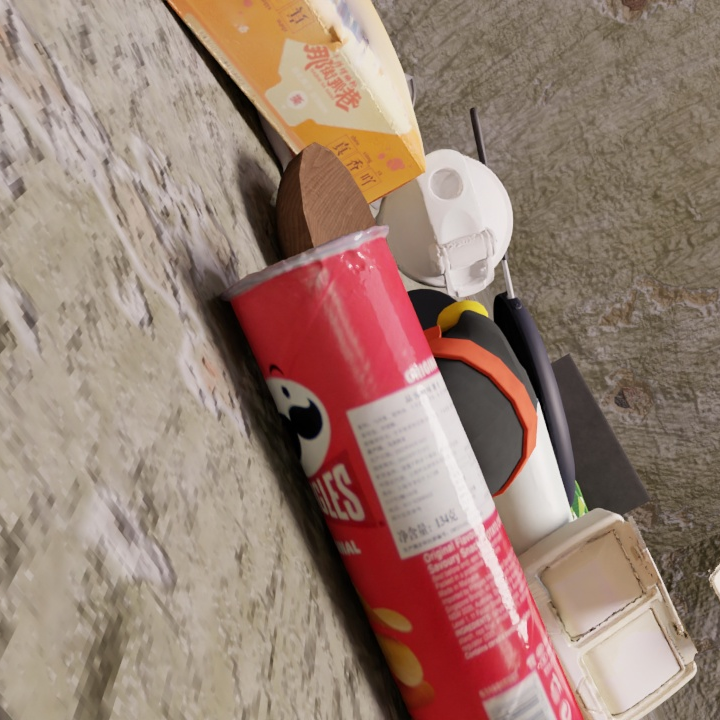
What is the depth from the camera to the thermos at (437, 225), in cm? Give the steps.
Edges: (475, 158), (417, 282)
Physical size parallel to the image plane ≈ 10.7 cm
Size in the image = √((475 - 417)² + (282 - 158)²) = 137 px
Focal length ≈ 920 px
Distance from the camera = focal length · physical size / size in the image = 920 · 10.7 / 137 = 71.9 cm
